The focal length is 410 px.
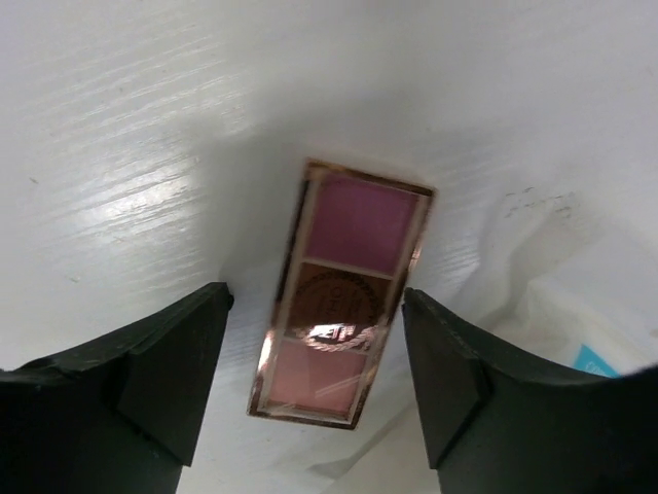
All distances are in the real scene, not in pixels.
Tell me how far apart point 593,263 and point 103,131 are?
7.25 inches

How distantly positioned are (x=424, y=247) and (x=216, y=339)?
0.268 ft

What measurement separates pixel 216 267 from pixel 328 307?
0.143 feet

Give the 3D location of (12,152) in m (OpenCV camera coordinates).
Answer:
(-0.102, -0.032, 0.129)

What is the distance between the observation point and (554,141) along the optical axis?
142 millimetres

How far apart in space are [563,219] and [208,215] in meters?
0.132

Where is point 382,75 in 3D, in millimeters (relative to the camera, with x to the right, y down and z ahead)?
(18, -57, 130)

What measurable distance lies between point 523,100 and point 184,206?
4.79 inches

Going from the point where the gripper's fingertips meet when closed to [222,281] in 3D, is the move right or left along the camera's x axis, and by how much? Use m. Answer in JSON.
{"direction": "left", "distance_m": 0.033}

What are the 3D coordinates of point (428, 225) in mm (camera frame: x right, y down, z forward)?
(36, -9, 148)

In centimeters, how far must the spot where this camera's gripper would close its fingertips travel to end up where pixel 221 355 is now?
4.5

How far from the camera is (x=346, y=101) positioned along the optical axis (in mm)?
132

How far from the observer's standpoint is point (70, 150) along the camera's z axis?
130 mm

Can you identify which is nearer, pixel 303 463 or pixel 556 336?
pixel 556 336

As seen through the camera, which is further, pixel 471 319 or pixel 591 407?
pixel 471 319

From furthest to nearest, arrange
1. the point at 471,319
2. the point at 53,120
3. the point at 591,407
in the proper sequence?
the point at 471,319
the point at 53,120
the point at 591,407

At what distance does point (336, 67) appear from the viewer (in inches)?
5.06

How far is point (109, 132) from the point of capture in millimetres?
130

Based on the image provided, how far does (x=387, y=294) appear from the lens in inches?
5.96

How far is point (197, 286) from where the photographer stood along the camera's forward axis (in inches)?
5.89

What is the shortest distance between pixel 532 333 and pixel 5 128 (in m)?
0.186

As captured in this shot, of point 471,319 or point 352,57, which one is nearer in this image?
point 352,57

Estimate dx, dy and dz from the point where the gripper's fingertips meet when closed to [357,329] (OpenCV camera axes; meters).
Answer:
(0.017, 0.013, 0.005)

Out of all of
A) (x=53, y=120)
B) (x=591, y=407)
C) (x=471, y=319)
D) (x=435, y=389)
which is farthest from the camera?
(x=471, y=319)

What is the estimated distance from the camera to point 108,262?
0.472ft

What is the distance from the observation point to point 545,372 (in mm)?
73

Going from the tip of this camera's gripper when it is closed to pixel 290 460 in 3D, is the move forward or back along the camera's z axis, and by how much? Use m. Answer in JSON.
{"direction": "forward", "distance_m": 0.031}
